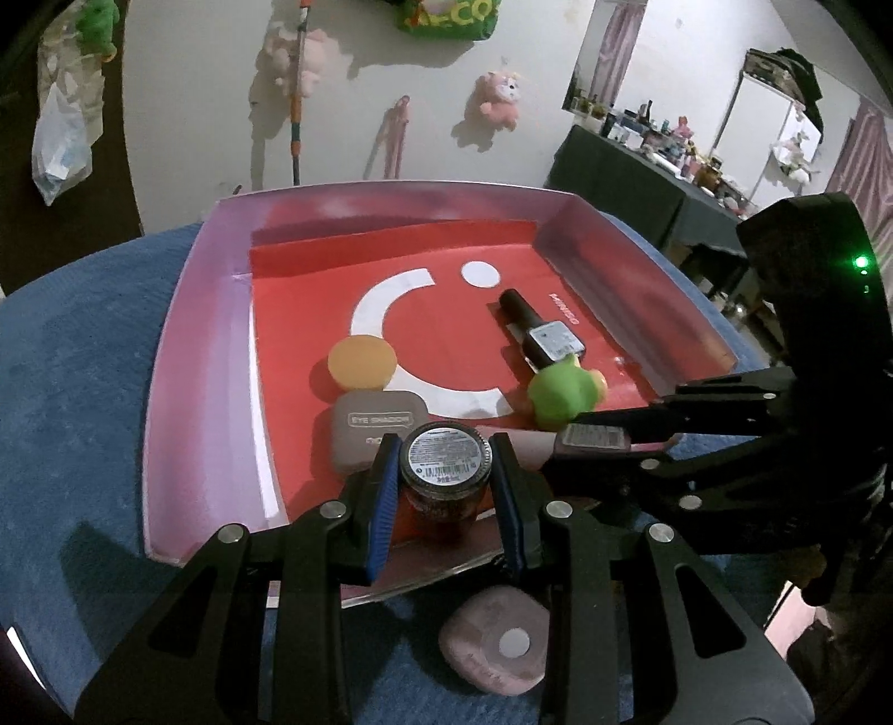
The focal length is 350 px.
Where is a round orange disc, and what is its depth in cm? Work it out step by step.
Location: (361, 366)
Edge pixels: (326, 363), (398, 361)
Size in the image = sqrt((398 - 326)^2 + (363 - 361)^2) = 72 px
Actual size ≈ 3.9 cm
Distance = focal length * actual size / size in the image = 350 * 3.9 / 72 = 19.0 cm
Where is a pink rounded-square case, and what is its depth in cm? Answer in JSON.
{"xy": [494, 642], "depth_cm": 9.7}
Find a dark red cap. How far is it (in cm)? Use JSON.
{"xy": [445, 477], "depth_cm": 10.2}
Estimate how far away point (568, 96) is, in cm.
112.6
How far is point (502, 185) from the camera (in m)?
0.264
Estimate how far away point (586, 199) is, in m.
1.269
